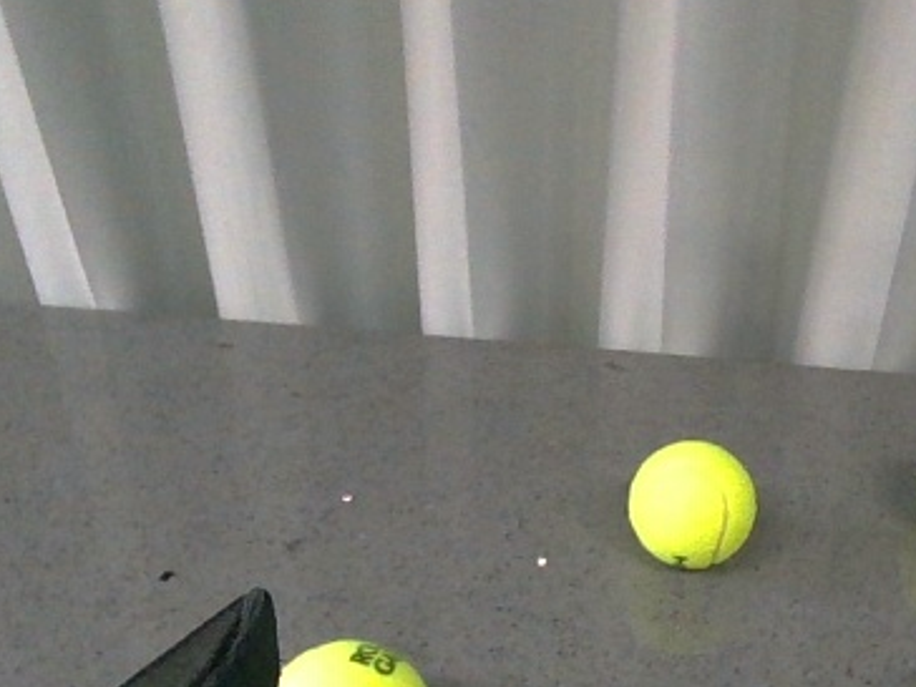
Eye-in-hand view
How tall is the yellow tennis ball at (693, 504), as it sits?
It stands 5.8 cm high.
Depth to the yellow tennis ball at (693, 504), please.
It's 50.8 cm away.
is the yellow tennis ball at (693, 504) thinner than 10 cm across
yes
